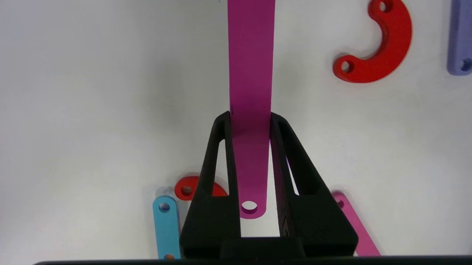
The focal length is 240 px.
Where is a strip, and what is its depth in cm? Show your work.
Pixel: (250, 55)
Endpoints: (229, 109), (270, 109)
Span in pixels = 270 - 229 = 41 px
Real span ~ 2.1 cm
Depth = focal length * real span / span in pixels = 240 * 2.1 / 41 = 12.3 cm
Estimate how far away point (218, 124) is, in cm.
12.2
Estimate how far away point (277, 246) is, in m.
0.060
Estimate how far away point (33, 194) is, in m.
0.209
